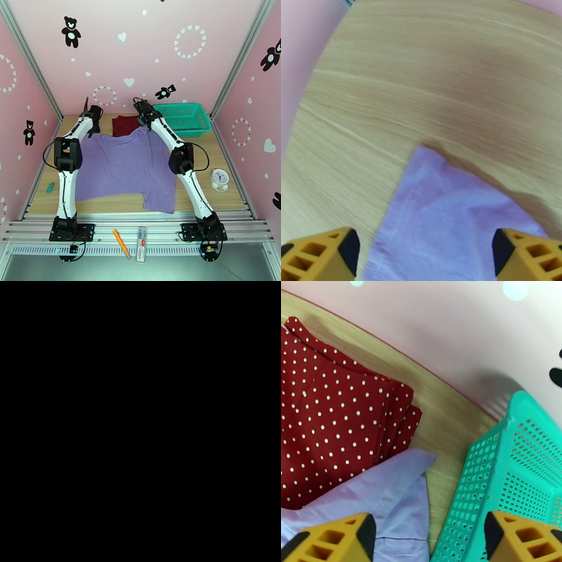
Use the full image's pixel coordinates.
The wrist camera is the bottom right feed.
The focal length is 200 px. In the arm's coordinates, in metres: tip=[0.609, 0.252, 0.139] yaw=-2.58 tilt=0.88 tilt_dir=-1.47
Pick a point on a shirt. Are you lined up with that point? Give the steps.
Shirt: at (389, 498)
Spot straight below the gripper: (381, 503)
Offset right in the picture ≈ 0.008 m
Offset up in the picture ≈ 0.005 m
Picture right, in the arm's axes = (cos(yaw), sin(yaw)) = (cos(-2.58), sin(-2.58)) = (-0.846, -0.533)
Picture up, in the arm's axes = (-sin(yaw), cos(yaw)) = (0.533, -0.846)
Move = offset right × picture right + offset up × picture up = 0.008 × (-0.846, -0.533) + 0.005 × (0.533, -0.846) = (-0.004, -0.008) m
Target = tip + move = (0.609, 0.252) + (-0.004, -0.008) = (0.605, 0.244) m
Distance to move = √((-0.004)² + (-0.008)²) = 0.009 m
Lined up (within 0.02 m)? 0.009 < 0.02, so yes
